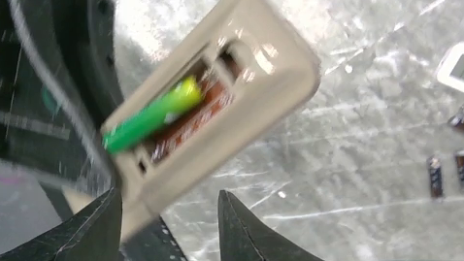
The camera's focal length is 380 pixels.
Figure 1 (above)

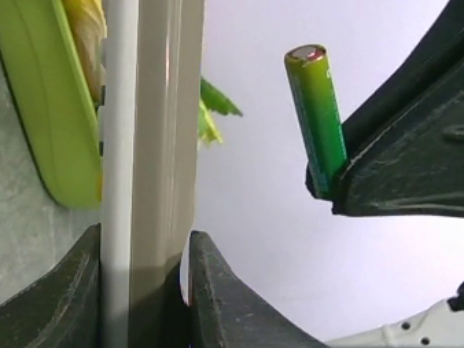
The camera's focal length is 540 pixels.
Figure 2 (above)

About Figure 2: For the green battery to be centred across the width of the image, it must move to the left.
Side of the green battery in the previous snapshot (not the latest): left.
